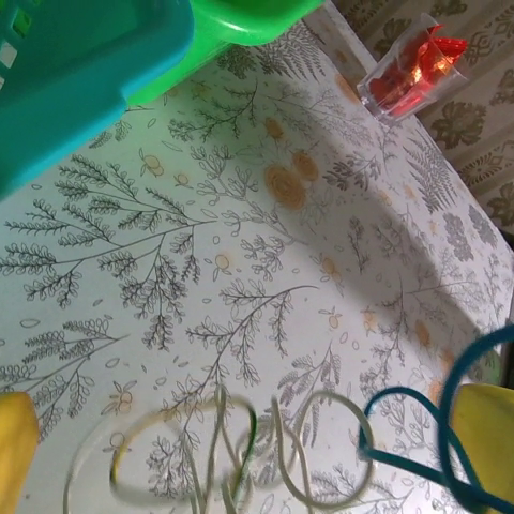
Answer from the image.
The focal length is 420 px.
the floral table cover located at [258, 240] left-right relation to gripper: right
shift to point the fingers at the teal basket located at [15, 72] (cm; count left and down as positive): (+8.4, -6.7)
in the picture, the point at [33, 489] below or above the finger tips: below
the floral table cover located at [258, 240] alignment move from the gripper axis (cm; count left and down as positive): (-1.2, +3.3)
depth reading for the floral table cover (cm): 26.4
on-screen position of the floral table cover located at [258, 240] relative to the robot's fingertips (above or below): above
